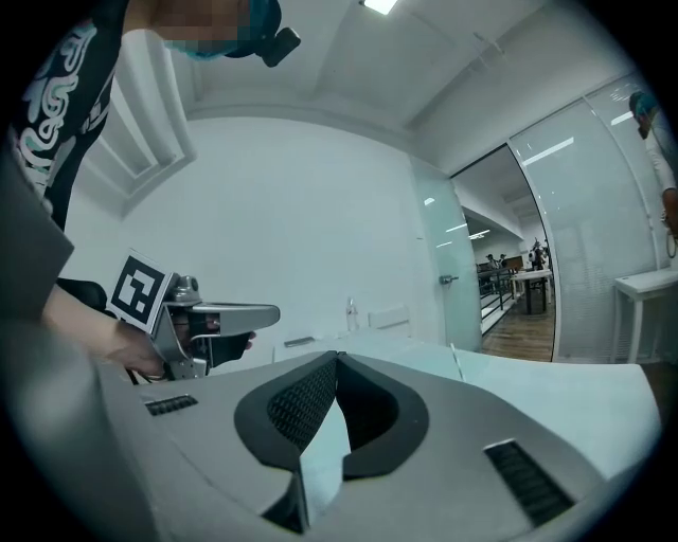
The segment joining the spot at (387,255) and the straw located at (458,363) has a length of 869 mm.
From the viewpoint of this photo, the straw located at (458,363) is 371 mm away.
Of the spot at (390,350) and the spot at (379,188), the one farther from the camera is the spot at (379,188).
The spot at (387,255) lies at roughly 1149 mm from the camera.
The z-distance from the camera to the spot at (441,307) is 1187 mm.
